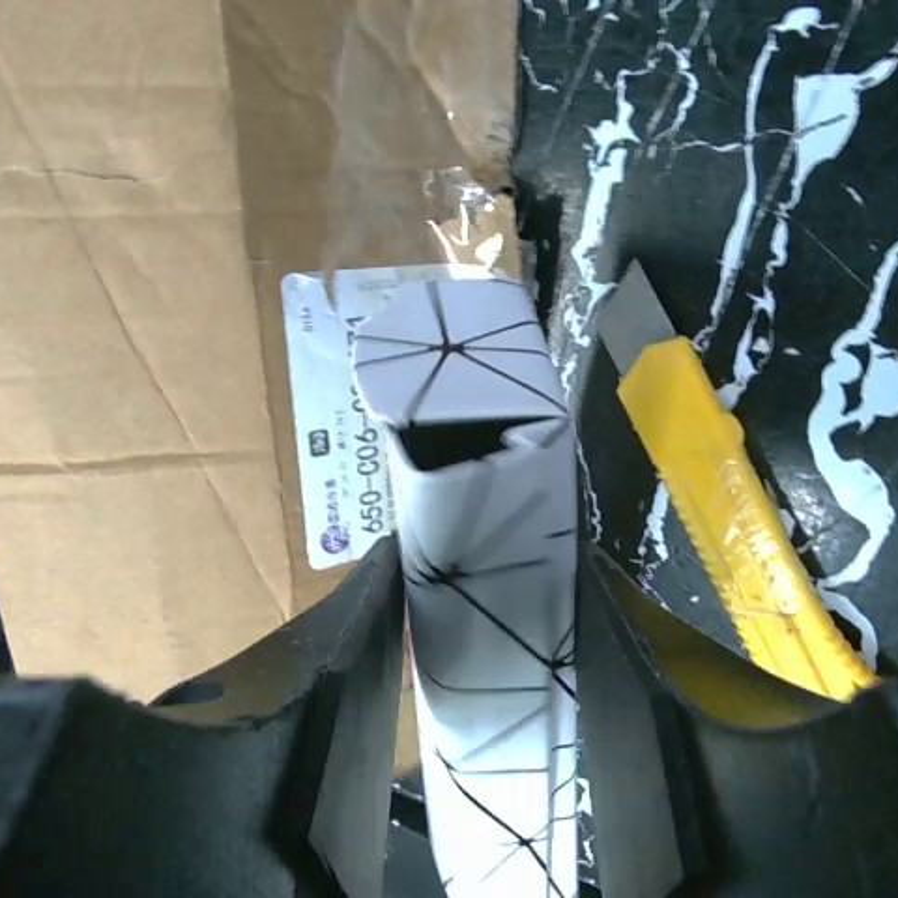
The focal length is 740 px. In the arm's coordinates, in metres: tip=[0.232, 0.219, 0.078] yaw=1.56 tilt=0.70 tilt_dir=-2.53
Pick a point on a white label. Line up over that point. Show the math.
White label: pixel (339, 440)
Spot straight below the gripper: (490, 552)
Offset right in the image: about -0.051 m
Offset up in the image: about 0.012 m
Image right, in the arm's axes = (cos(yaw), sin(yaw)) = (cos(1.56), sin(1.56)) = (0.011, 1.000)
Image up, in the arm's axes = (-sin(yaw), cos(yaw)) = (-1.000, 0.011)
Move = offset right * image right + offset up * image up = -0.051 * (0.011, 1.000) + 0.012 * (-1.000, 0.011) = (-0.013, -0.051) m
Target = tip + move = (0.232, 0.219) + (-0.013, -0.051) = (0.219, 0.168) m
Distance to move = sqrt((-0.013)^2 + (-0.051)^2) = 0.053 m
Lined up before the move (within 0.02 m)? 0.053 >= 0.02, so no
